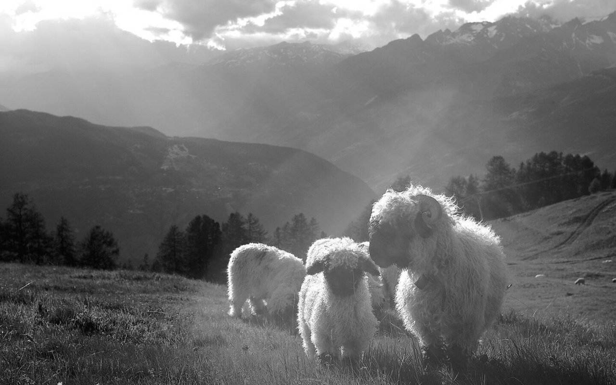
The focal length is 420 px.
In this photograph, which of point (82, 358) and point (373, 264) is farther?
point (373, 264)

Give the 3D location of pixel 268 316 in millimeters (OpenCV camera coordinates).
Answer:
(-1216, 3841, 12969)

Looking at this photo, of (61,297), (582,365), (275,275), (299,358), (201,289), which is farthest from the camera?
(201,289)

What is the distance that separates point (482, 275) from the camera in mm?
6668

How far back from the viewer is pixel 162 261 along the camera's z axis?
2429 inches

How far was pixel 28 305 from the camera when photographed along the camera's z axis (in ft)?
30.9

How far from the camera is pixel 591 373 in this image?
17.5ft

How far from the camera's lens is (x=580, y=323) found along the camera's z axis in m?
11.5

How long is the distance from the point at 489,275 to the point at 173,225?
207 feet

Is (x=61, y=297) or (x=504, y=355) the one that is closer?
(x=504, y=355)

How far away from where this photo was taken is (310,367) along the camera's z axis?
6262 mm

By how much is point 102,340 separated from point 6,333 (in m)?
1.41

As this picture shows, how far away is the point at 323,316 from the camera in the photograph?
7.11 metres

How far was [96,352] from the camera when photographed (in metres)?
6.33

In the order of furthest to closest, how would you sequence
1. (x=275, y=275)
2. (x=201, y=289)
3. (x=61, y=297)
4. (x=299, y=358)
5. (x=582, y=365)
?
(x=201, y=289), (x=275, y=275), (x=61, y=297), (x=299, y=358), (x=582, y=365)

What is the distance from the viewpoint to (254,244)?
1565cm

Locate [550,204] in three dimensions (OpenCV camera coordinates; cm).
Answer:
(4482, 227, 7725)

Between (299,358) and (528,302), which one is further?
(528,302)

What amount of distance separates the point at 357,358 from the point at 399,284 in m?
1.43

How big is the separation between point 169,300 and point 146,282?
424 cm

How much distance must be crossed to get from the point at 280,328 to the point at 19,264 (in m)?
17.2

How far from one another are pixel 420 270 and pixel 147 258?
7199 cm

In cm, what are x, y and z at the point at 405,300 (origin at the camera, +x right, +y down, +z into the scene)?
(161, 178, 691)
